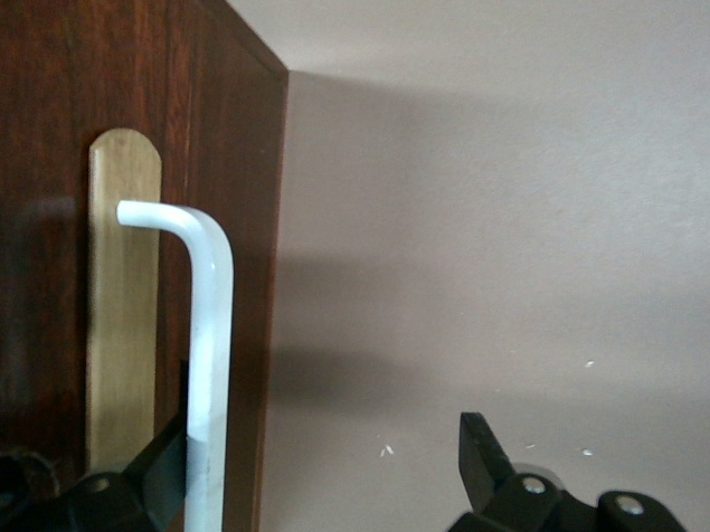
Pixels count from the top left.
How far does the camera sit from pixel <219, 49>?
185 mm
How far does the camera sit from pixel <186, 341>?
172 mm
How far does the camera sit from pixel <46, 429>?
116 mm
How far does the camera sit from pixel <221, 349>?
125 mm
